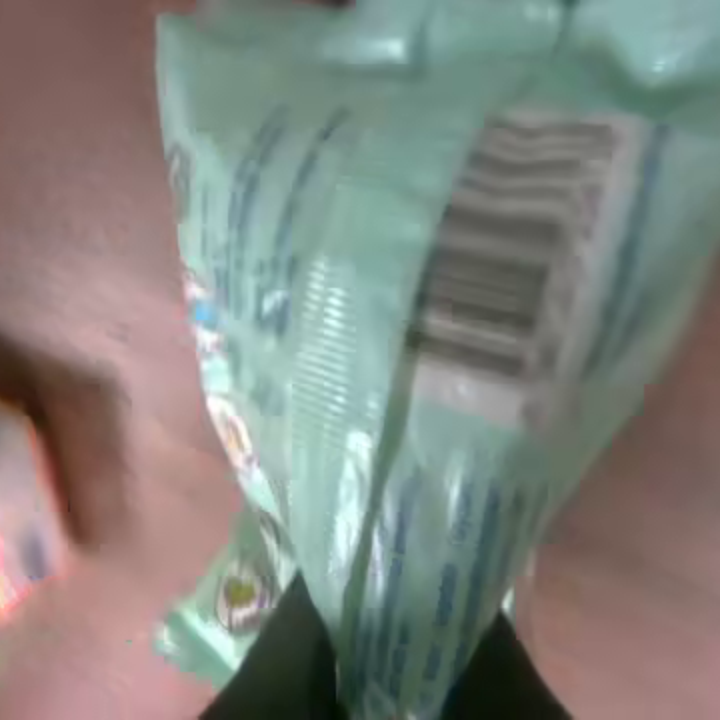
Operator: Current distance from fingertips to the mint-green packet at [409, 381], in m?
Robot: Approx. 0.043 meters
